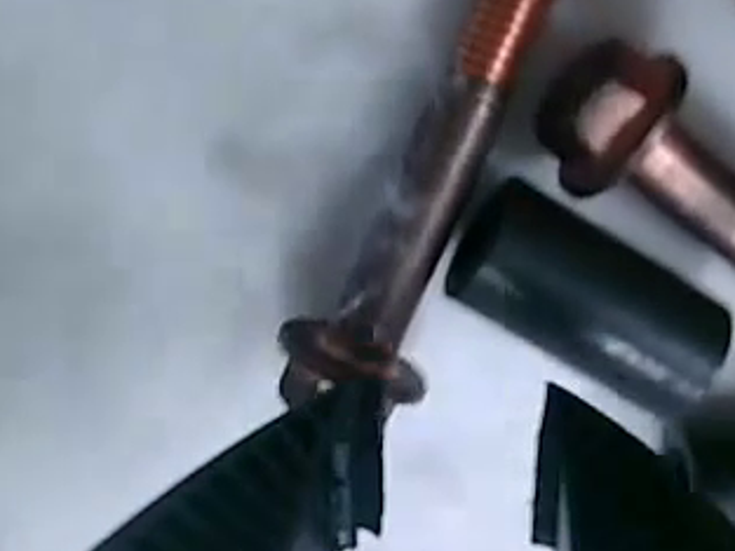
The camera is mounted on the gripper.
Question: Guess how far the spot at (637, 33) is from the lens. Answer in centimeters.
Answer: Depth: 13.5 centimeters.

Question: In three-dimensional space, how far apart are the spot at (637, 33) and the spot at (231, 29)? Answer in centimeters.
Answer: Straight line: 5.2 centimeters.

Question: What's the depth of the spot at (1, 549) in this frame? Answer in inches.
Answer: Approximately 6.4 inches.

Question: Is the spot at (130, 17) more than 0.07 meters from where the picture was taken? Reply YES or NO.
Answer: YES.

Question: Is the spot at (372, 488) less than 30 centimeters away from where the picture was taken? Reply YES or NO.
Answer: YES.

